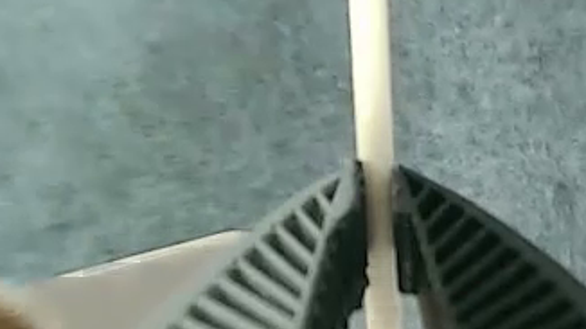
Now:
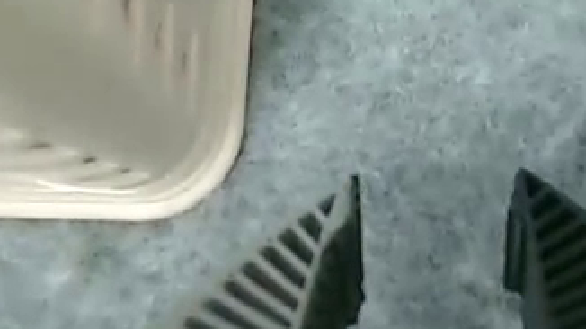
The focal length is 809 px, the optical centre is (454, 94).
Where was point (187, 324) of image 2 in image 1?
on the gripper
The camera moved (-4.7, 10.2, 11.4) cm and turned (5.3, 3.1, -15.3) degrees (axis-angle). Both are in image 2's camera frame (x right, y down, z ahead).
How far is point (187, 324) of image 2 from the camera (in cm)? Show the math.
Same point in image 1: it moves with the camera, so can't triangulate
Estimated depth ≈ 9.6 cm
